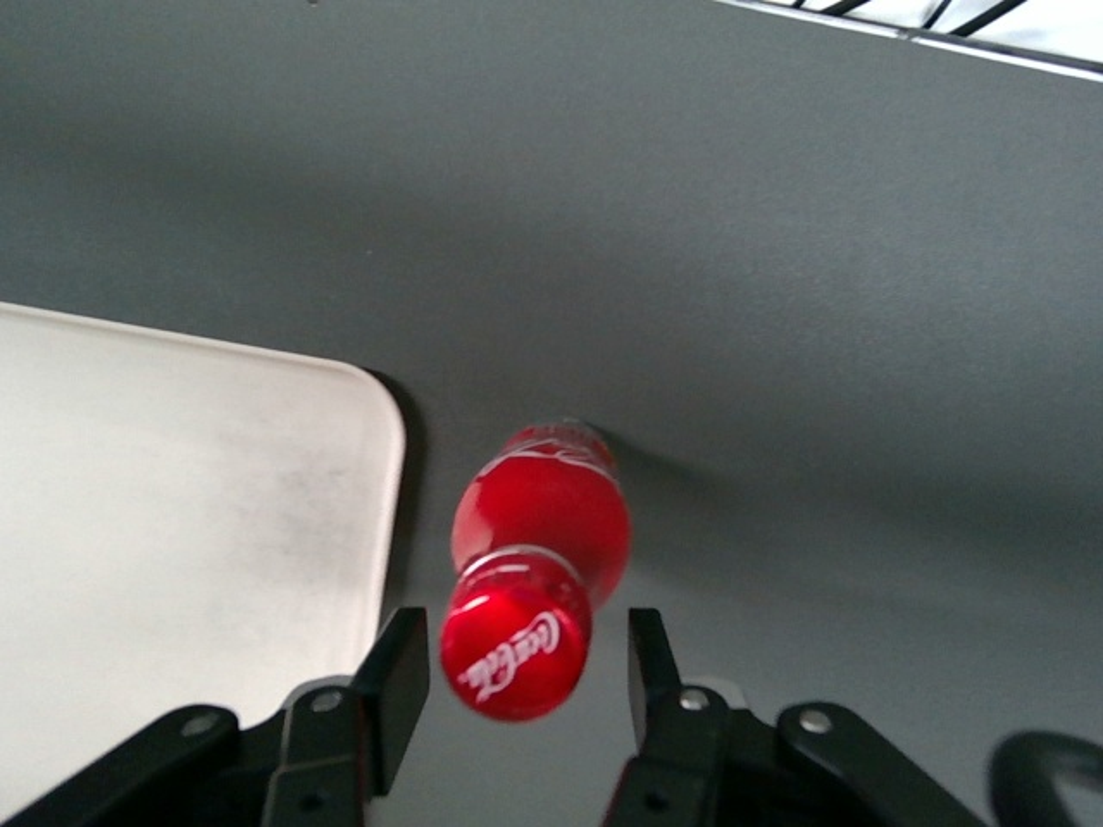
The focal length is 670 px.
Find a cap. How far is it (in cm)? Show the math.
Position in the image: (514, 652)
Edge pixels: (515, 547), (515, 721)
Apparent size = 721 - 547 = 174 px
Real size ≈ 2.8 cm
Depth = focal length × real size / apparent size = 670 × 2.8 / 174 = 10.8 cm
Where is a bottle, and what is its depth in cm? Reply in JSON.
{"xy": [543, 509], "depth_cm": 15.1}
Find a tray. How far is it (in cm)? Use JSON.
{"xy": [173, 500], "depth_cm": 29.3}
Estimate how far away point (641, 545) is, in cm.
29.1
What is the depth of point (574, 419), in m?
0.286
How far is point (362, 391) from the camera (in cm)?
28.8
